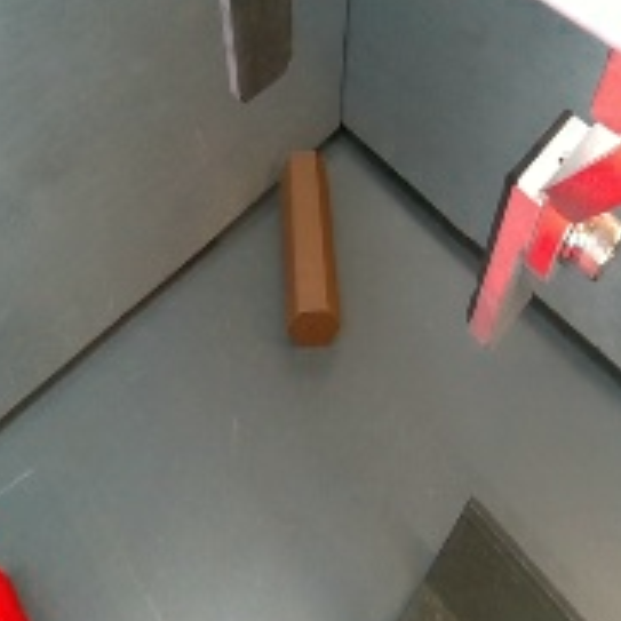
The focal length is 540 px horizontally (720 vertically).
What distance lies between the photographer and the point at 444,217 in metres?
0.373

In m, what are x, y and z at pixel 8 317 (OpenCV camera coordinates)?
(-0.169, 0.003, 0.305)

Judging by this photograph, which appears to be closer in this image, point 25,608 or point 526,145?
point 25,608

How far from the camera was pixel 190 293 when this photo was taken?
351 millimetres

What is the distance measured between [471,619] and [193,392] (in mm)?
174

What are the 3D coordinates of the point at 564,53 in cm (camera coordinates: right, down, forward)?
(15.7, -11.9, 32.0)

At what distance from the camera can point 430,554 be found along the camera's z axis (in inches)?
10.84

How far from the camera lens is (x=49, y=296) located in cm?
31.4

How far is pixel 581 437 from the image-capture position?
300 millimetres

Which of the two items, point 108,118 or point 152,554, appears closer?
point 152,554

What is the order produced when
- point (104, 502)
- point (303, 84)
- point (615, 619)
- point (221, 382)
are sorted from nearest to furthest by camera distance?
point (615, 619) < point (104, 502) < point (221, 382) < point (303, 84)

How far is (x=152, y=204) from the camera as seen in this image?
339mm

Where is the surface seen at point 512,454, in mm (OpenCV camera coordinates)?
(113, 60, 297)

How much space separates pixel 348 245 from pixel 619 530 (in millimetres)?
202

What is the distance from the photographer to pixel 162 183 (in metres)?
0.341

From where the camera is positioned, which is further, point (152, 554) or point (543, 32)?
point (543, 32)

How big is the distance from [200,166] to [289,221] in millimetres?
66

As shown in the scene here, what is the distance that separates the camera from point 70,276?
12.54 inches

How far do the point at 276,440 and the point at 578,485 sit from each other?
16.6 centimetres

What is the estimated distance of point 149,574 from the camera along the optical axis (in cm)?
27.5

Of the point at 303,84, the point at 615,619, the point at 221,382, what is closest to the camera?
the point at 615,619

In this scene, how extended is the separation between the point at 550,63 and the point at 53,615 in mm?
361

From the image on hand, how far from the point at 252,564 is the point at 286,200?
0.170 m
